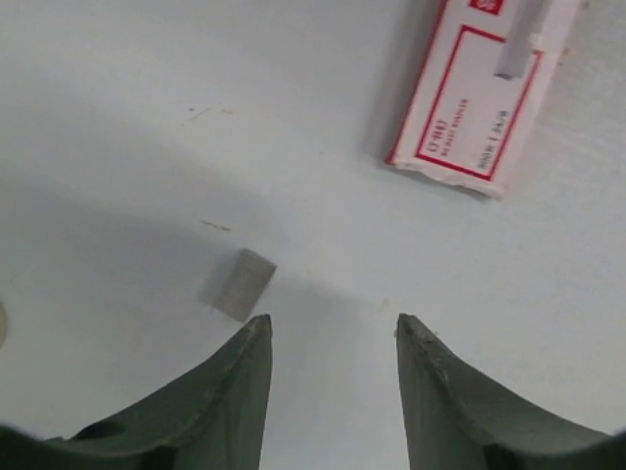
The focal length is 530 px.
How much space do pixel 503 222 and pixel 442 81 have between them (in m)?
0.05

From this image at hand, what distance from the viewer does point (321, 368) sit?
0.20 meters

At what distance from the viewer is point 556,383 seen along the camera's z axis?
19.6 centimetres

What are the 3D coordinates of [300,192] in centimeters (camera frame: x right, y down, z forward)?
(-0.4, -1.4, 18.0)

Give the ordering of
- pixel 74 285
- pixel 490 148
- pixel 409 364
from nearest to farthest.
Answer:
pixel 409 364 → pixel 490 148 → pixel 74 285

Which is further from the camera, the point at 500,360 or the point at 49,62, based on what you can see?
the point at 500,360

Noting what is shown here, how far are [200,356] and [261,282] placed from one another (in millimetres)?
86

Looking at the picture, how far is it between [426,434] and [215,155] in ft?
0.37

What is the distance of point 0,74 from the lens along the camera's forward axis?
0.17m

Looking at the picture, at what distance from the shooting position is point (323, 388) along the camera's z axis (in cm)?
20.0

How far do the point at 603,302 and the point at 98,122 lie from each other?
0.619 feet

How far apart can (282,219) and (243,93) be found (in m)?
0.04

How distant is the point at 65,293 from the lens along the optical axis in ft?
0.63

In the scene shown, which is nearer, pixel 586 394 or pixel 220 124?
pixel 220 124

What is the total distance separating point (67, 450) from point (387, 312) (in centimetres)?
15.4

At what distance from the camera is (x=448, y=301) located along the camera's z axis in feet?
0.62

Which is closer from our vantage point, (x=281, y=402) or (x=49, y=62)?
(x=49, y=62)

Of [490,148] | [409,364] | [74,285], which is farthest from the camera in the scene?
[74,285]

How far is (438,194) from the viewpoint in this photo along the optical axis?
179mm

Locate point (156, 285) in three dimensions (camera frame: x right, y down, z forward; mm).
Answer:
(-56, 18, 191)

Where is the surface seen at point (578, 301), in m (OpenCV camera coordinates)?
(0.098, 0.024, 0.188)

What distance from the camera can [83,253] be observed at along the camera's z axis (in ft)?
0.62

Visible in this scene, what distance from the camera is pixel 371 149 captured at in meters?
0.18
